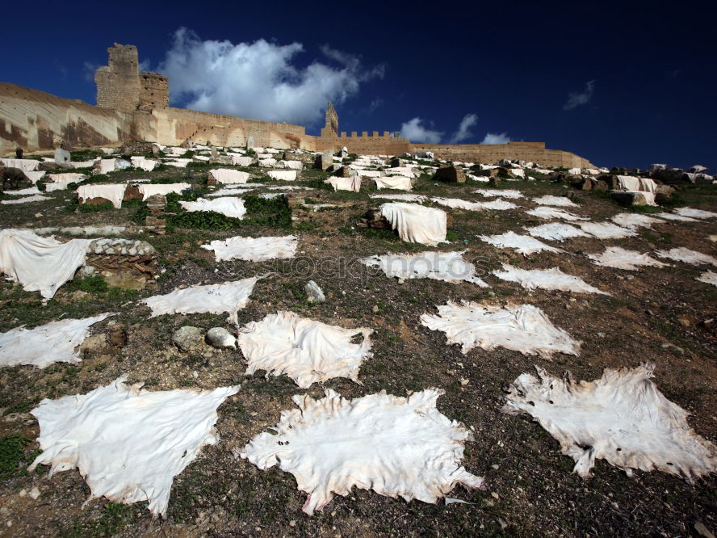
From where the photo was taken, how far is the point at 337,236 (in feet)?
29.4

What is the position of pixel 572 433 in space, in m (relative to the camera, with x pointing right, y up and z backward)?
(2.27, -1.75, -3.81)

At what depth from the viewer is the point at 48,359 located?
173 inches

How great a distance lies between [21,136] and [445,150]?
31.8 metres

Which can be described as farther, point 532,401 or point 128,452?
point 532,401

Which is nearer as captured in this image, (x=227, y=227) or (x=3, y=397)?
(x=3, y=397)

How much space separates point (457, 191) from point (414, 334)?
10.8 meters

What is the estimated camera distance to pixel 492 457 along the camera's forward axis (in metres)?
3.50

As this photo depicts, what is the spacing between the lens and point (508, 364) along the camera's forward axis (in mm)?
4926

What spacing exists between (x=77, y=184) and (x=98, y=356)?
12.4 meters

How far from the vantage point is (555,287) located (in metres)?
7.33

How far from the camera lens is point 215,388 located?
4122 mm

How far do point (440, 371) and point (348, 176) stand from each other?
12096mm

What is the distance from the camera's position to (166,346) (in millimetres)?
4721

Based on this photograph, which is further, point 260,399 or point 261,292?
point 261,292

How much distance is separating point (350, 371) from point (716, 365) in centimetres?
563

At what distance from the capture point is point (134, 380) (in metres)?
4.13

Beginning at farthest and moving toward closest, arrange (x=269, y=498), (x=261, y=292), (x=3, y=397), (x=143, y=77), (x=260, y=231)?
(x=143, y=77) > (x=260, y=231) > (x=261, y=292) > (x=3, y=397) > (x=269, y=498)

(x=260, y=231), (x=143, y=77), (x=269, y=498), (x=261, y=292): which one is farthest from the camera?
(x=143, y=77)

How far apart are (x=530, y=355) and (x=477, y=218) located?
694cm

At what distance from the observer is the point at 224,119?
31.4 m

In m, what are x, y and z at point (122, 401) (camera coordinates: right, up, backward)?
(-2.53, -1.41, -3.74)

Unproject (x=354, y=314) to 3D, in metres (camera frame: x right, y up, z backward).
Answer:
(-0.07, -0.74, -5.74)
